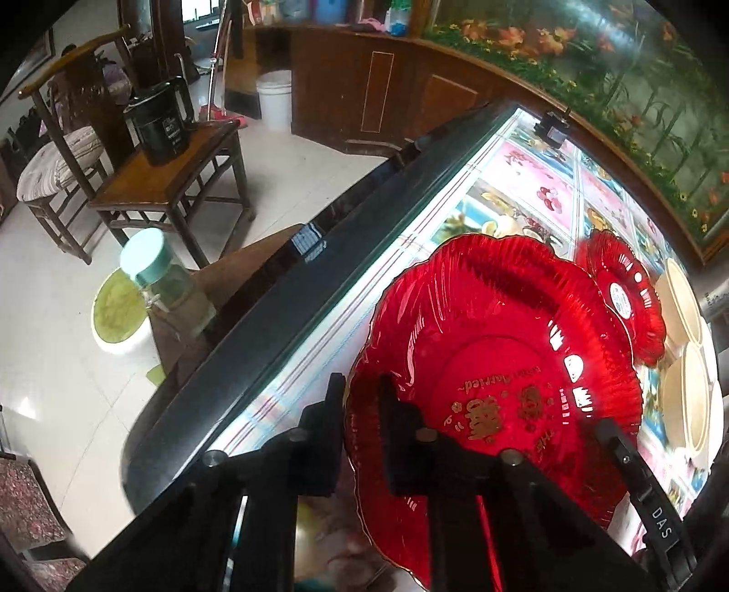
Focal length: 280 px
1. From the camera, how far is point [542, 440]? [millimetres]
142 millimeters.
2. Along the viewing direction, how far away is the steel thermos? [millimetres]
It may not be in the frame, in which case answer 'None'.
None
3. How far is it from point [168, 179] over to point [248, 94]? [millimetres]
1373 millimeters.
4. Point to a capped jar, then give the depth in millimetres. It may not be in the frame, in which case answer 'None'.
[154, 283], 253 millimeters
